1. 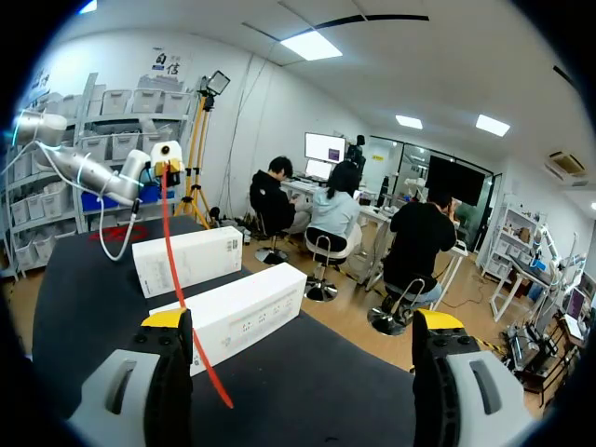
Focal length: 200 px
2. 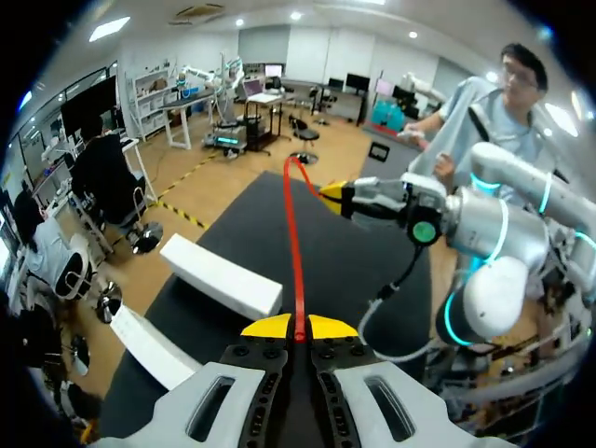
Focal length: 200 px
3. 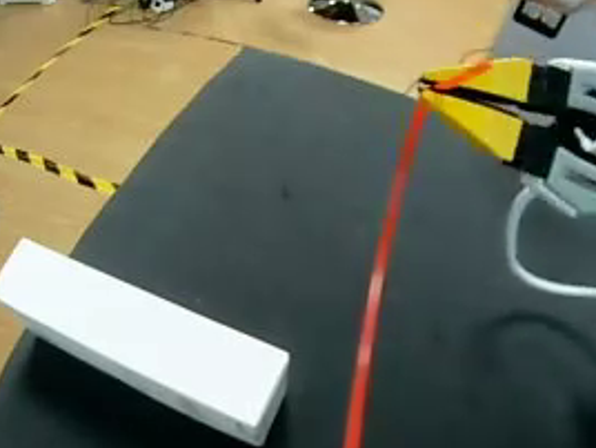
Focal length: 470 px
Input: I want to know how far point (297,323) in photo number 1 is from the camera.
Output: It's 0.38 meters away.
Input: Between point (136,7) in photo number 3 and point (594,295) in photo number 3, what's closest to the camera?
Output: The nearer one is point (594,295) in photo number 3.
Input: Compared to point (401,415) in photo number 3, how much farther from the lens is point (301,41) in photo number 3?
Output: by 1.67 meters
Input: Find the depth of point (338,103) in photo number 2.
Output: Estimated at 3.85 meters.
